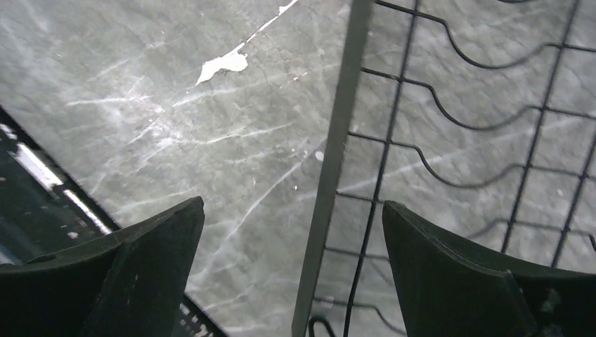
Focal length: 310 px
- distance from camera to point <464, 239>? (in mm) Just the number.
= 94
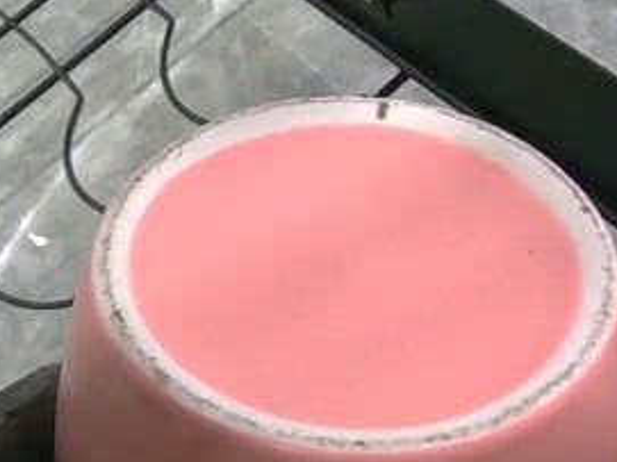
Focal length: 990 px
- distance from camera to point <508, 265>? (in mm) Just the number.
= 103
